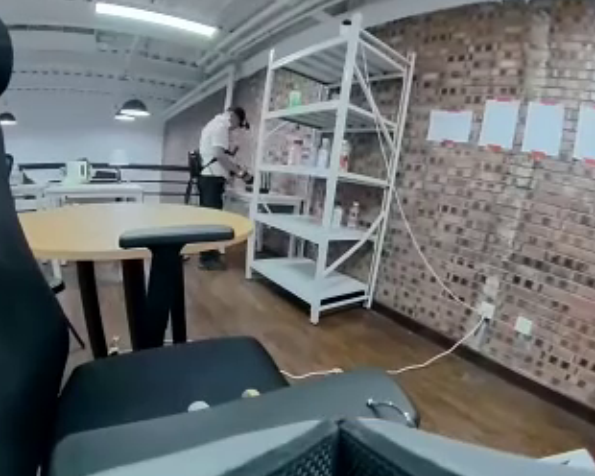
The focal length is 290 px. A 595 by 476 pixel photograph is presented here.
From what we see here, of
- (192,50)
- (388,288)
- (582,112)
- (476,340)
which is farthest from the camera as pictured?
(192,50)

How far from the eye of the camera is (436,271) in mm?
1699

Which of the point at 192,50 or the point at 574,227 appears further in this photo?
the point at 192,50

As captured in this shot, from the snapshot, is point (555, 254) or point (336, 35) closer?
point (555, 254)

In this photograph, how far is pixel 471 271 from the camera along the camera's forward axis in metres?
1.513

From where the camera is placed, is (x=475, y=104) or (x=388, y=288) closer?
(x=475, y=104)

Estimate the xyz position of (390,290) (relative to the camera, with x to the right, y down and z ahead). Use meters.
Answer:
(0.673, 0.376, 1.987)

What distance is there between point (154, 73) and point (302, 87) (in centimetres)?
310.1

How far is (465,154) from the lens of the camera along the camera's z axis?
1.547 metres

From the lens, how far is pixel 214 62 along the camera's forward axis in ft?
12.408

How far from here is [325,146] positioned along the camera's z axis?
180.3cm

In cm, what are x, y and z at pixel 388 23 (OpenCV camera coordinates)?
(65.0, -169.8, 196.4)

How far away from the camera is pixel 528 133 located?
1.245 metres

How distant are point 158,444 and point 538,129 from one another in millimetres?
1859

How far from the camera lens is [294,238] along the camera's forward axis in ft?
9.347

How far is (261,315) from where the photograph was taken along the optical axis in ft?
6.179

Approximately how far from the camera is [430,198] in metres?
1.742

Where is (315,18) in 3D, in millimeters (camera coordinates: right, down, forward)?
(115, -2082, 2447)

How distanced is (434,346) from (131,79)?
581.3cm

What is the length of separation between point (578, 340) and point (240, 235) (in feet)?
5.528

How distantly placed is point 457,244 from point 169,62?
4861 mm

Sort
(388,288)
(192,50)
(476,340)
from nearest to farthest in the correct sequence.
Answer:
(476,340) → (388,288) → (192,50)

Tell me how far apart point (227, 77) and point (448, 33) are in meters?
3.219
